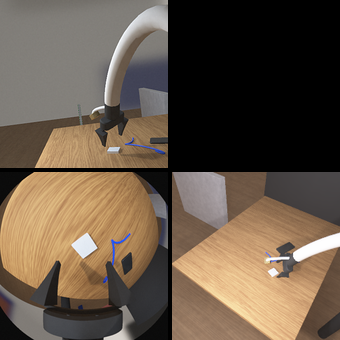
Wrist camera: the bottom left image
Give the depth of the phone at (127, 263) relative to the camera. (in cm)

From the viewpoint of this photo, the phone at (127, 263) is 23.9 cm away.

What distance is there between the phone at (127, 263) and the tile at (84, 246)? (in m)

The vector from the phone at (127, 263) to the tile at (84, 246) has a length of 0.233 m.

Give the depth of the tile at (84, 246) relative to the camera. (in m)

Seen from the camera, the tile at (84, 246) lies at a depth of 0.153 m.

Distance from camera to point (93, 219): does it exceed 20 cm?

No

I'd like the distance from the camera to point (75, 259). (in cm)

Point (75, 259) has a depth from the camera of 17.7 cm.

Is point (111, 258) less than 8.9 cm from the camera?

No

